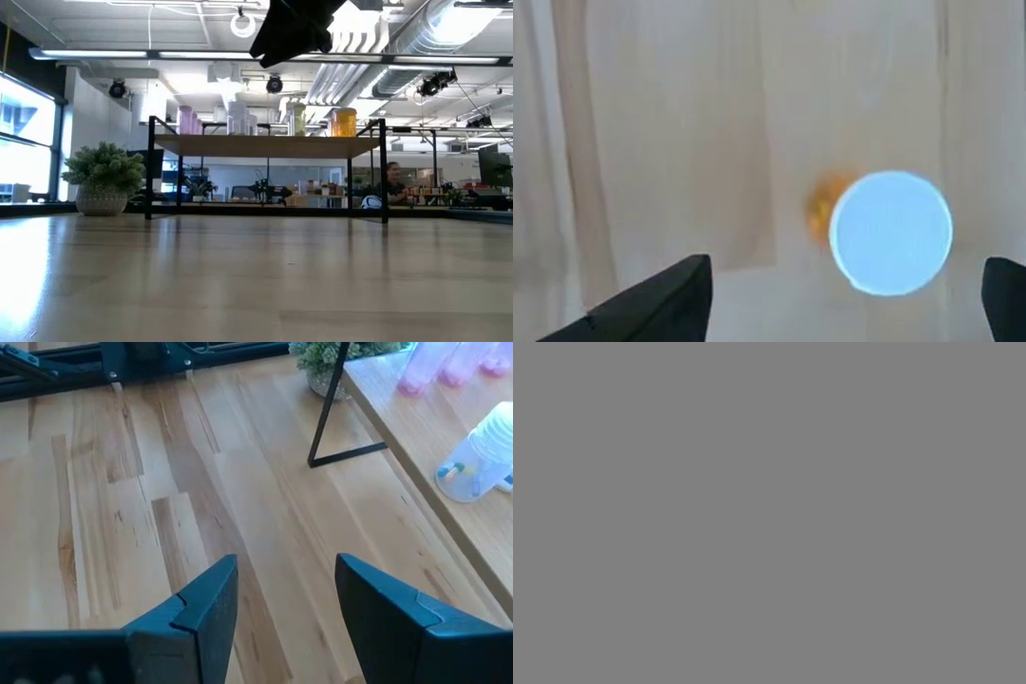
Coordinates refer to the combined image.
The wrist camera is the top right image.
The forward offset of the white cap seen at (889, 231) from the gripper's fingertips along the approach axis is 3 inches.
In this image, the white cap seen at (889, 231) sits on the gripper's right.
